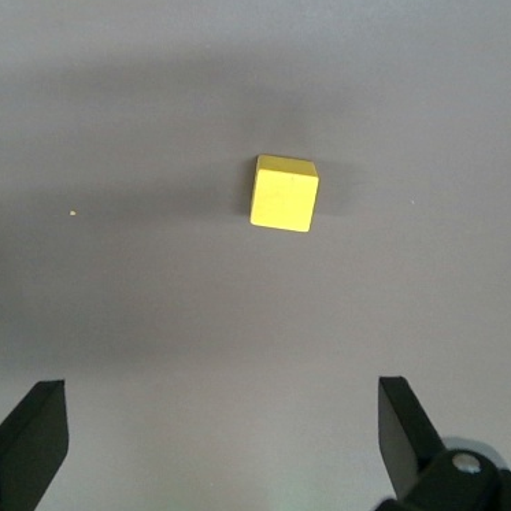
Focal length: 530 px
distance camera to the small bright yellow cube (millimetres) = 430
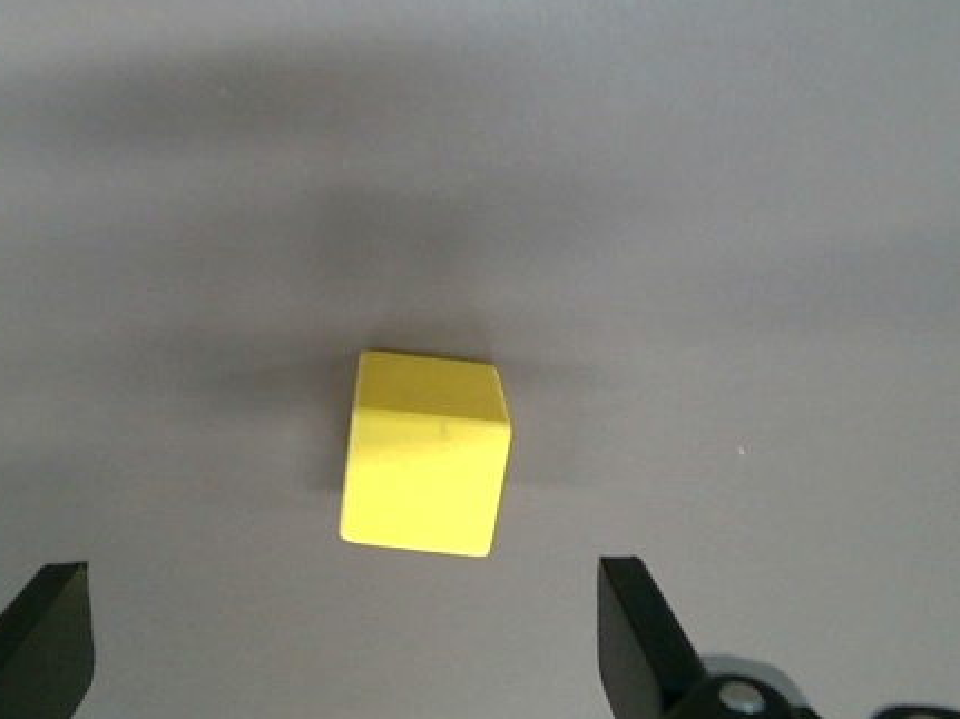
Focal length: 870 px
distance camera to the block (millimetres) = 267
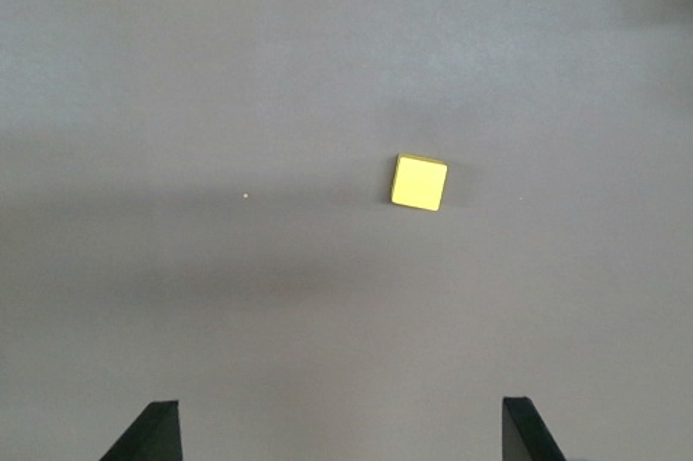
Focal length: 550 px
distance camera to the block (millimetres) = 569
